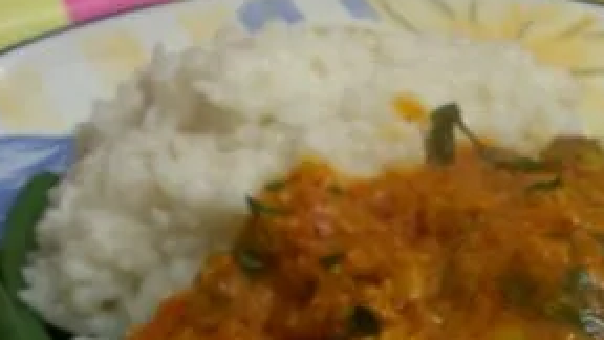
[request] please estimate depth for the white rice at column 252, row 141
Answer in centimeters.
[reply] Depth: 46.2 cm.
